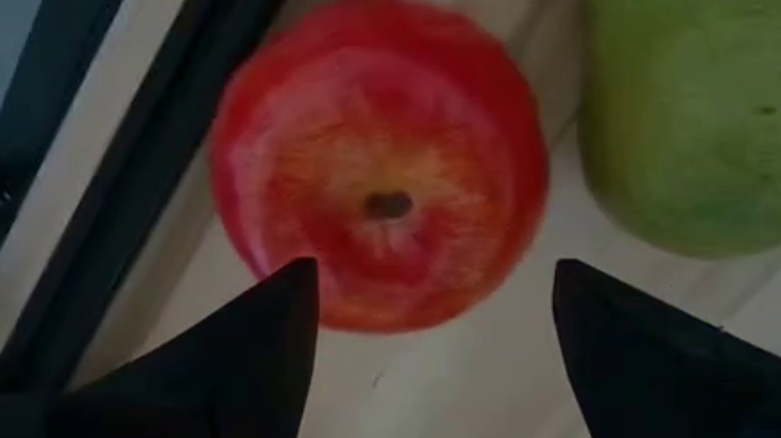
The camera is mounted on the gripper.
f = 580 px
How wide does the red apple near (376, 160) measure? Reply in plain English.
The real width of the red apple near (376, 160) is roughly 68 mm.

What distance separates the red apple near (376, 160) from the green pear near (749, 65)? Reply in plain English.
Going straight from the red apple near (376, 160) to the green pear near (749, 65) covers 70 mm.

